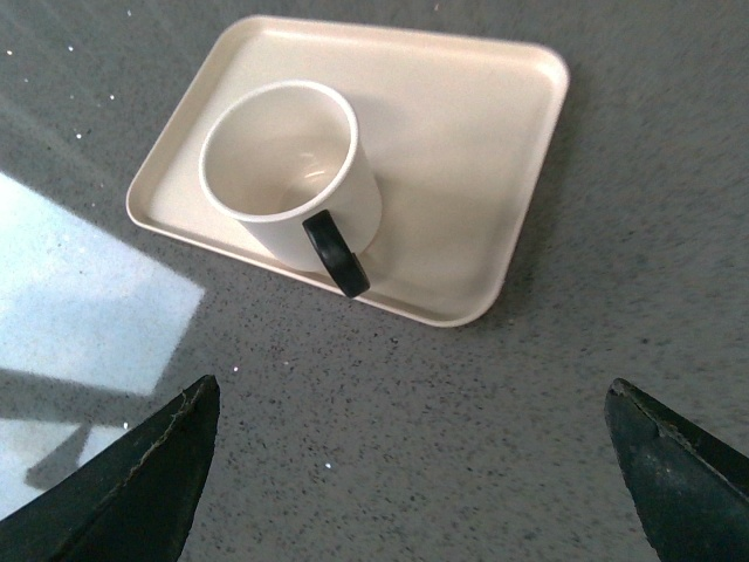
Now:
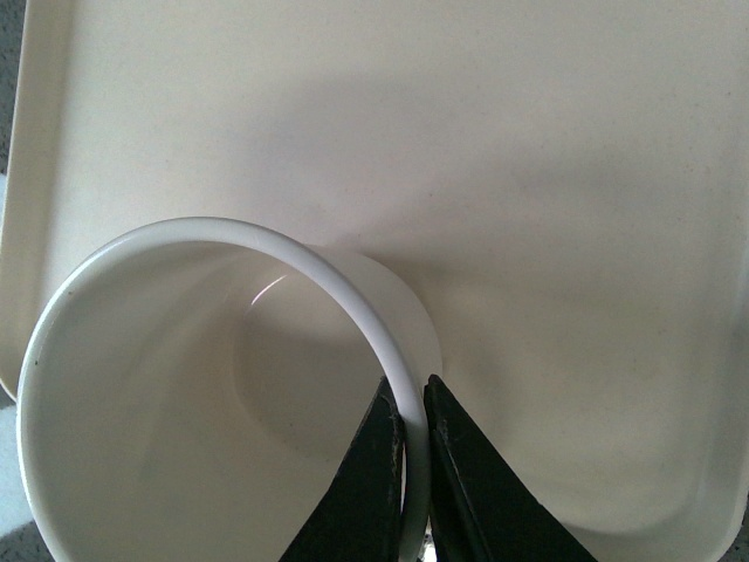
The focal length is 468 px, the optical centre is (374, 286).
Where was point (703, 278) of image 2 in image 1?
[506, 195]
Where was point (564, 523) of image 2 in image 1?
[417, 306]
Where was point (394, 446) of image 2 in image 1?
on the gripper
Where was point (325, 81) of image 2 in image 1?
[349, 95]
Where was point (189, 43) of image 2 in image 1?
[286, 72]
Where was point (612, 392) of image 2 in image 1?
[454, 243]
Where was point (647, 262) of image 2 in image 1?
[482, 186]
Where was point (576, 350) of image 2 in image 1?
[440, 222]
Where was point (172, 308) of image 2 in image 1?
[253, 145]
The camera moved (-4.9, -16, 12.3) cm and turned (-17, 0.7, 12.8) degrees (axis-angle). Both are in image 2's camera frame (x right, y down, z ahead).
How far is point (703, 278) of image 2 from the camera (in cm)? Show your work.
Match in image 1: (506, 195)
Lens distortion: small
With the camera's turn undone = (506, 195) rotated by (17, -0.7, -12.8) degrees = (473, 8)
Disparity in y = 8 - 278 = -270 px
Pixels from centre = 8 - 286 = -278 px
Depth = (focal length * move down - pixels from centre * move ahead) / disparity = (468 * (-16) - (-278) * 12.3) / (-270) = (-7488 - (-3419.4)) / (-270) = -4068.6 / (-270) = 15.1 cm
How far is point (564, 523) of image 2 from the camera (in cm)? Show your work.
Match in image 1: (417, 306)
Lens distortion: small
With the camera's turn undone = (417, 306) rotated by (17, -0.7, -12.8) degrees = (400, 156)
Disparity in y = 156 - 523 = -367 px
Pixels from centre = 156 - 286 = -130 px
Depth = (focal length * move down - pixels from centre * move ahead) / disparity = (468 * (-16) - (-130) * 12.3) / (-367) = (-7488 - (-1599)) / (-367) = -5889 / (-367) = 16.0 cm
